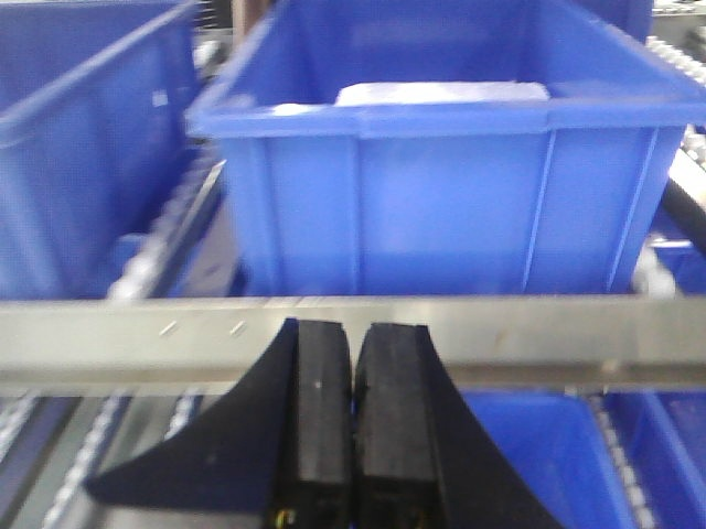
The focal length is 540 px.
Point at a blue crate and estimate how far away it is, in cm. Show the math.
Location: (452, 187)
Edge pixels: (217, 147), (677, 147)
Apparent size = 677 - 217 = 460 px
Actual size: about 33.1 cm
Depth = focal length * actual size / apparent size = 540 * 33.1 / 460 = 38.9 cm
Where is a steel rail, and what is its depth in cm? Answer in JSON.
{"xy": [530, 336], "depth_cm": 44.8}
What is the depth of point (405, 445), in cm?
8.3
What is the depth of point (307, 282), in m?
0.462
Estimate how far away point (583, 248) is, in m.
0.436
